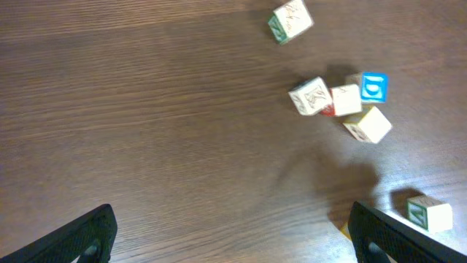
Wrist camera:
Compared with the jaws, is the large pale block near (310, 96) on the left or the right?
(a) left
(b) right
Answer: b
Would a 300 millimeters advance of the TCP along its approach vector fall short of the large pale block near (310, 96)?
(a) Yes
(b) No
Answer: b
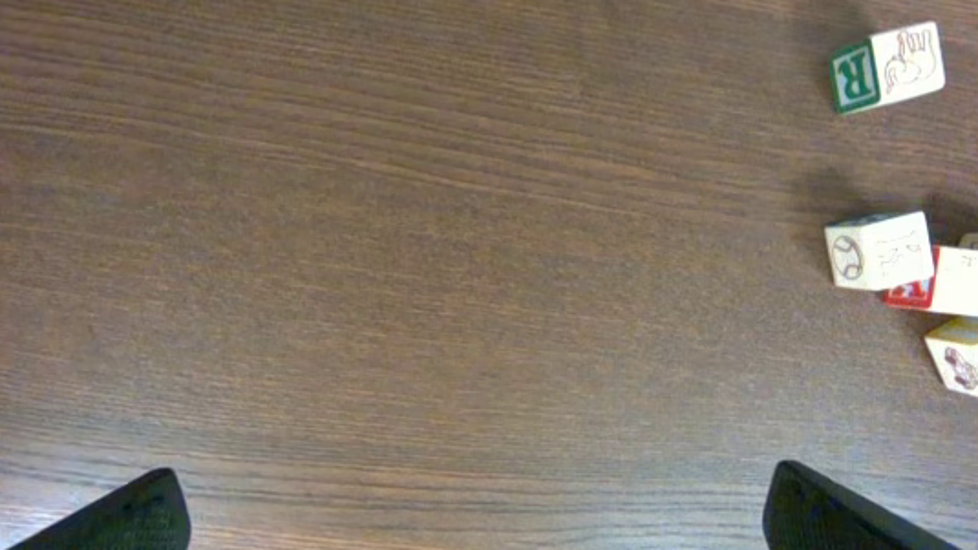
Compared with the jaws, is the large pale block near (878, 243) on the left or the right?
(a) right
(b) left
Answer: a
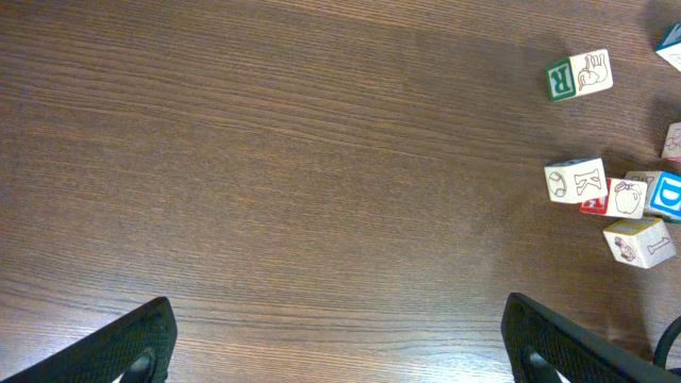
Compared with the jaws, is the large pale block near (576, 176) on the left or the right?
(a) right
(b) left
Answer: a
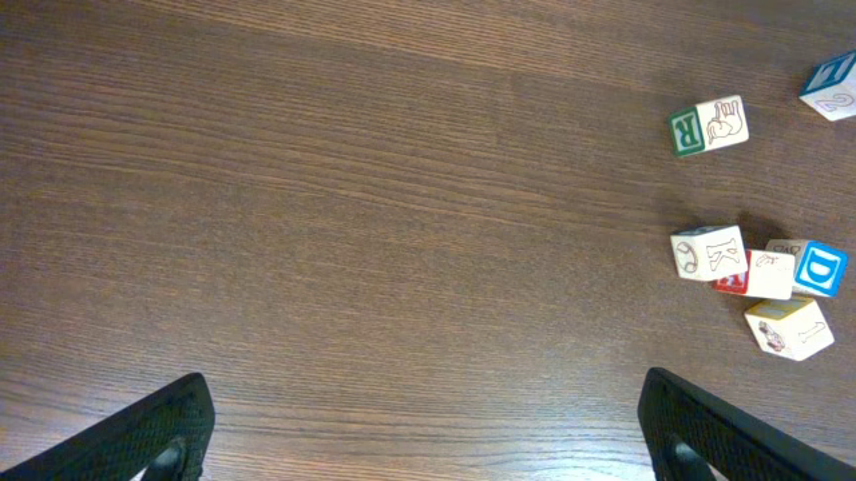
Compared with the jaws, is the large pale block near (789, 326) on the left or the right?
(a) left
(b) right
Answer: b
